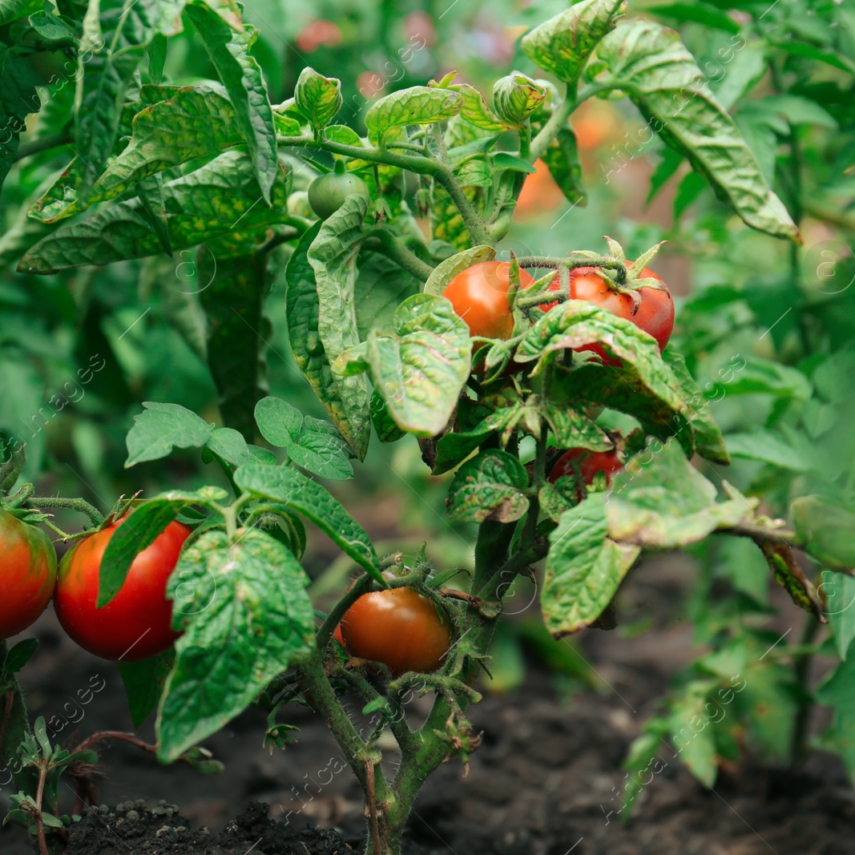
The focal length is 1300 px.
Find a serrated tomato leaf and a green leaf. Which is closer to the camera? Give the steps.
Serrated tomato leaf: at (229, 631), depth ≈ 46.0 cm
Green leaf: at (183, 218), depth ≈ 58.6 cm
Depths: 46.0 < 58.6
Closer to the camera: serrated tomato leaf
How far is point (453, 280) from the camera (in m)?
0.539
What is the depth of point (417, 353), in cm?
49.8
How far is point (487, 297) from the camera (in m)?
0.524
